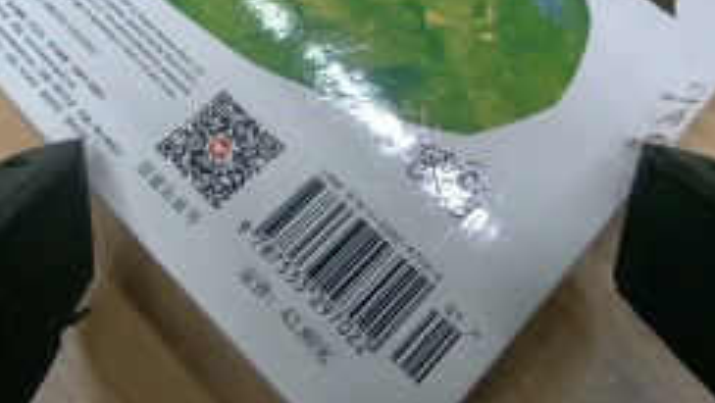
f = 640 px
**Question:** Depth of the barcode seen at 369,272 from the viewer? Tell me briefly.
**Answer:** 8.9 centimeters or so.

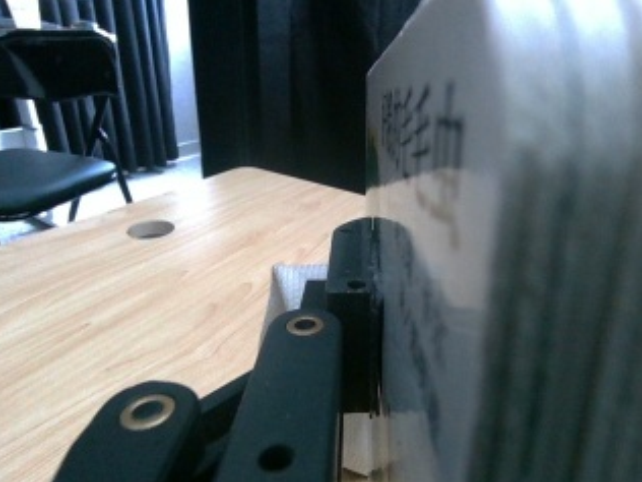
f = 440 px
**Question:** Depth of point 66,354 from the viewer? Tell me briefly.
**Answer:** 32.8 centimeters or so.

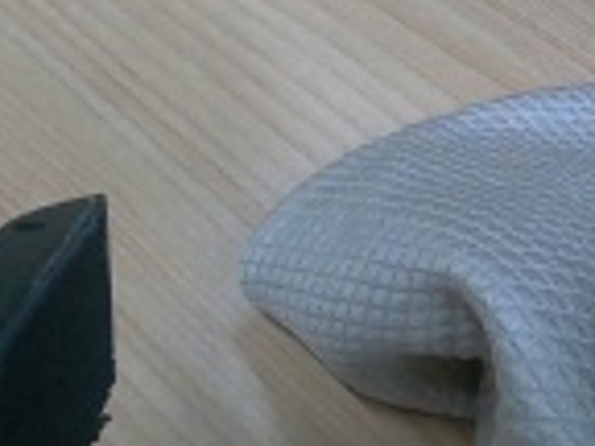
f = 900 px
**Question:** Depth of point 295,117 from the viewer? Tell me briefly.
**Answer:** 18.5 centimeters or so.

